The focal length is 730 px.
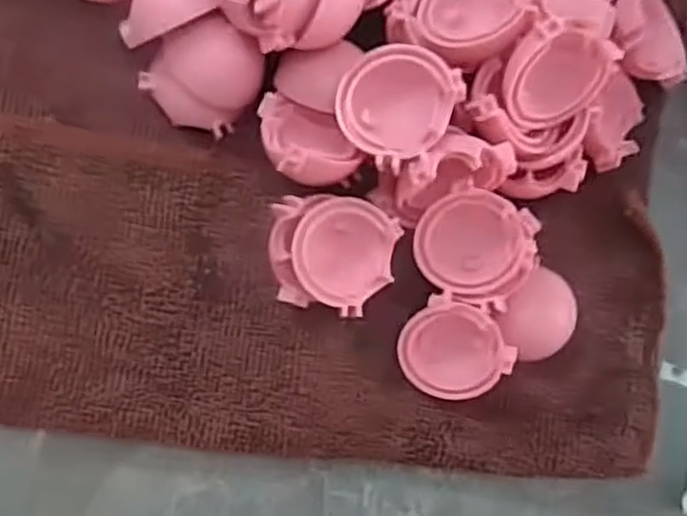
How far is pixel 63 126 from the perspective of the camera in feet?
0.68

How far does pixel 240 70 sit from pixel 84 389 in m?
0.10

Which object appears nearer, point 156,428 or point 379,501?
point 156,428

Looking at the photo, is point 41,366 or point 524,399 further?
point 524,399

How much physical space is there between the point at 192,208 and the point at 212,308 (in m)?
0.03

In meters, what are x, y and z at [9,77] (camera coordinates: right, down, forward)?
(-0.096, -0.051, 0.206)

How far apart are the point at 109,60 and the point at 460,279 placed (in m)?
0.12

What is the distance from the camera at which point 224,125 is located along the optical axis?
0.702ft

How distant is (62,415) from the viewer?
0.19m

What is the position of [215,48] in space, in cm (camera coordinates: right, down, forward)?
(-3.5, -5.6, 19.9)

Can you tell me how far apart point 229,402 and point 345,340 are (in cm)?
3.9

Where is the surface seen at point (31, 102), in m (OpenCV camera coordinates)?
(-0.090, -0.045, 0.206)

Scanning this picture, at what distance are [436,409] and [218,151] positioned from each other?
101mm

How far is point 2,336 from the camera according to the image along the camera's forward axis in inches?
7.69

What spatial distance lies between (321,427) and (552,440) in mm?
71

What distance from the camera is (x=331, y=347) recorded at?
0.704 feet

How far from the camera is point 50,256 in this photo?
0.20m

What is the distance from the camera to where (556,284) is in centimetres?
22.7

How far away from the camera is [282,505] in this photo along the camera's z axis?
217mm

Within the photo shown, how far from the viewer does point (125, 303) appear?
206 mm
